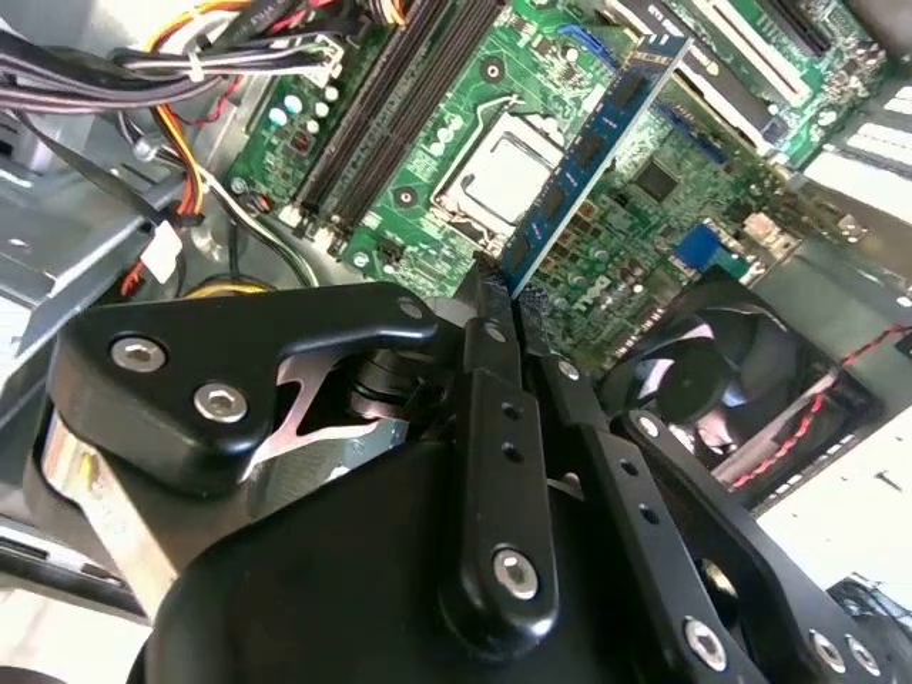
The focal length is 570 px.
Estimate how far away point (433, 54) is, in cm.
25.8
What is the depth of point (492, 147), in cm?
28.1
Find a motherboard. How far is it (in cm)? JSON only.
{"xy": [413, 156], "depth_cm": 28.6}
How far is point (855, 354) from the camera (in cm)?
20.1
